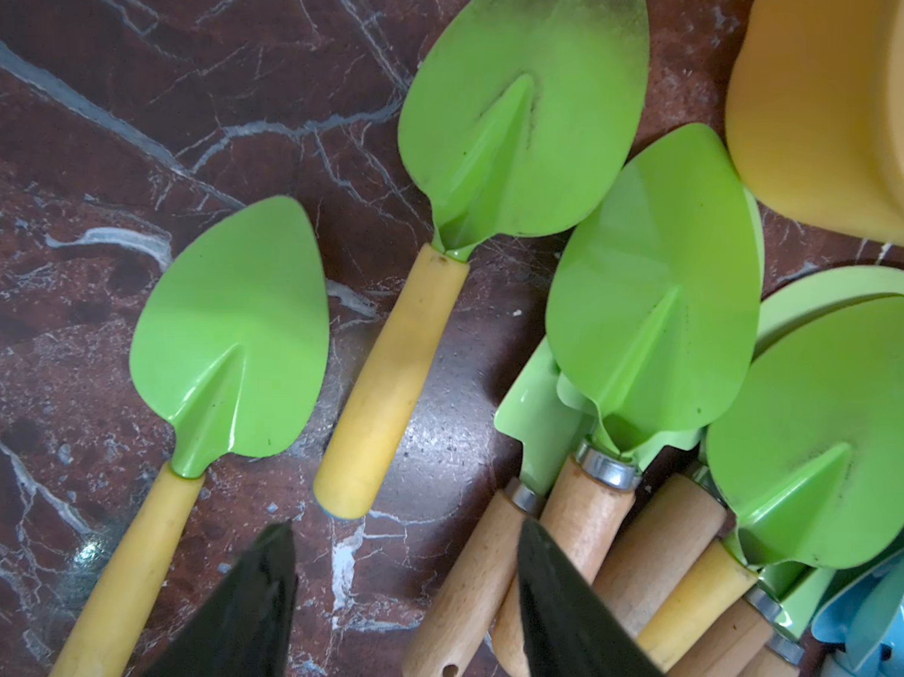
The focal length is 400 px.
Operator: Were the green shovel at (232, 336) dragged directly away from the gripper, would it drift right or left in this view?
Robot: Left
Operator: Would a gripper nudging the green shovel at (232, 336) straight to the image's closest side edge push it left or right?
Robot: Left
